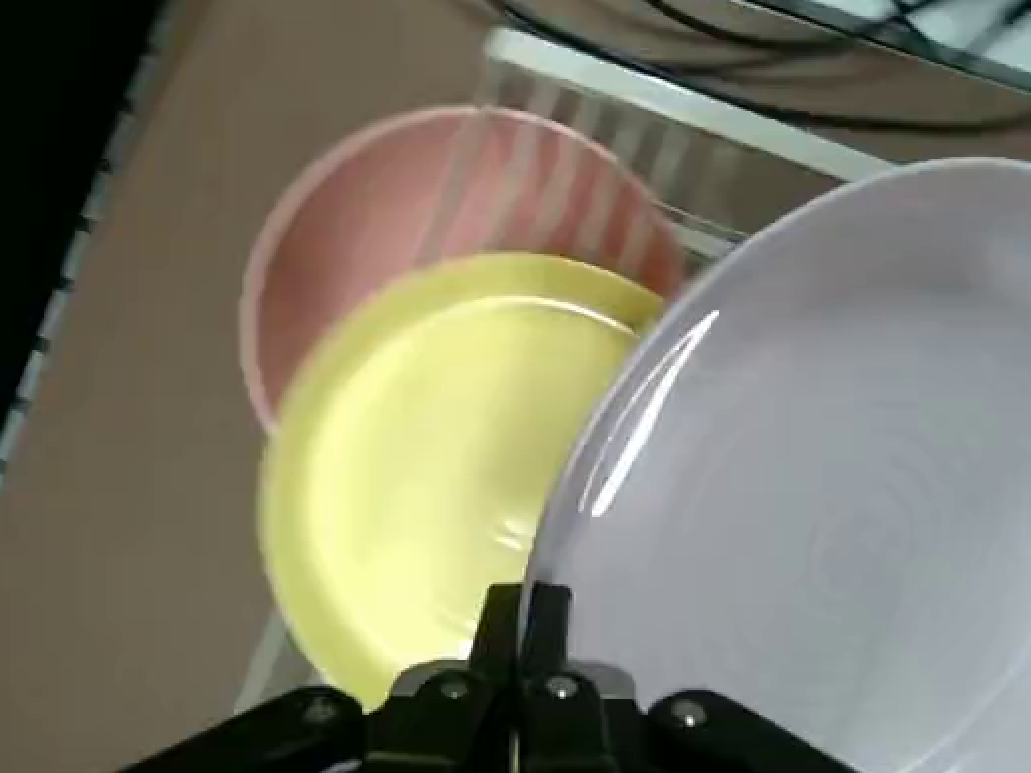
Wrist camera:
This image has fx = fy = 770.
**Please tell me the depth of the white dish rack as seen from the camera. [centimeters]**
47.1

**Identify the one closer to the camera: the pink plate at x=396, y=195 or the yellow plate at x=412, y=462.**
yellow plate

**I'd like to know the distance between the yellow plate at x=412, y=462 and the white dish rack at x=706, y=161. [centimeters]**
27.5

